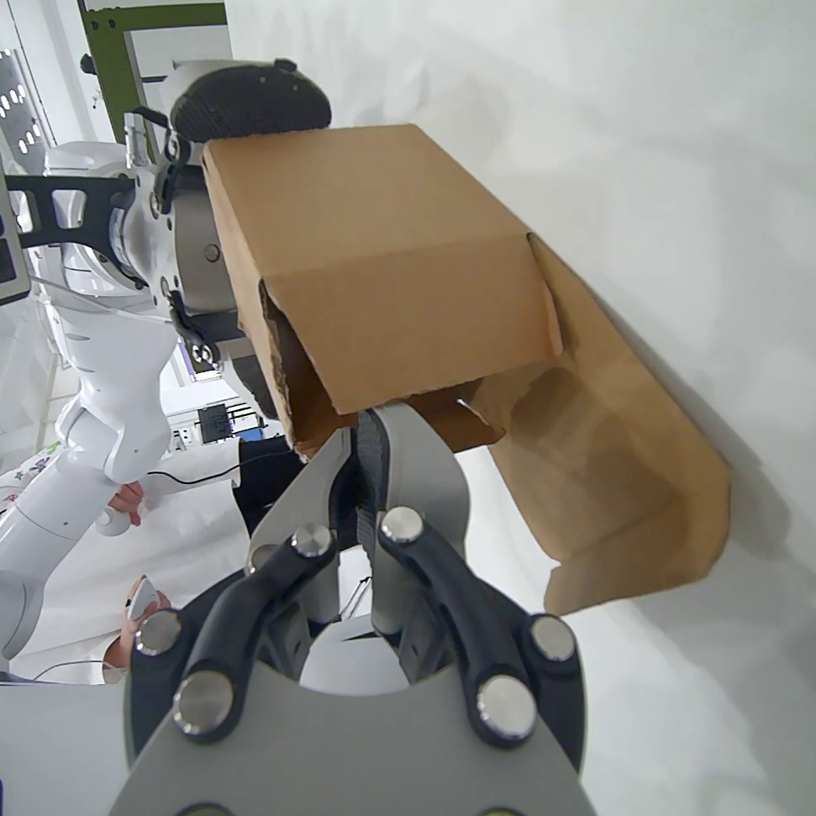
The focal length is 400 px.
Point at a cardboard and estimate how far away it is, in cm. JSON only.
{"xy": [381, 278], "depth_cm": 10.7}
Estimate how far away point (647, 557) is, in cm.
10.5
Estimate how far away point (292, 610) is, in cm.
7.6
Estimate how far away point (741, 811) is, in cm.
9.4
